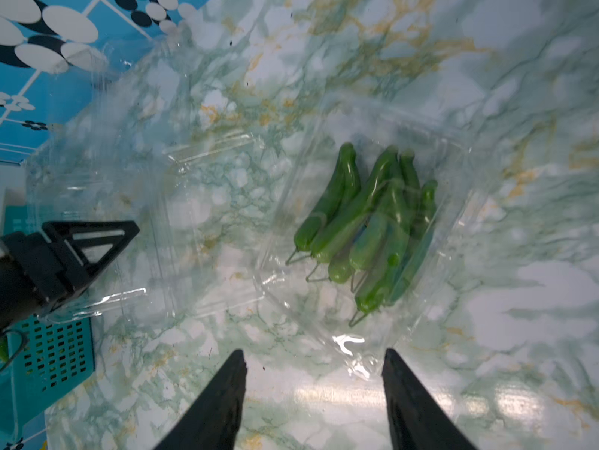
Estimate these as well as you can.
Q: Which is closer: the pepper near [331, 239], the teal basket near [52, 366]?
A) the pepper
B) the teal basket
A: A) the pepper
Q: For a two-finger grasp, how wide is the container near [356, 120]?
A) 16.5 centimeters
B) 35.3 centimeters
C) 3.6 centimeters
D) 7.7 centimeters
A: A) 16.5 centimeters
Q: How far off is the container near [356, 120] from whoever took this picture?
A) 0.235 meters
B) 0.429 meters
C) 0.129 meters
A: A) 0.235 meters
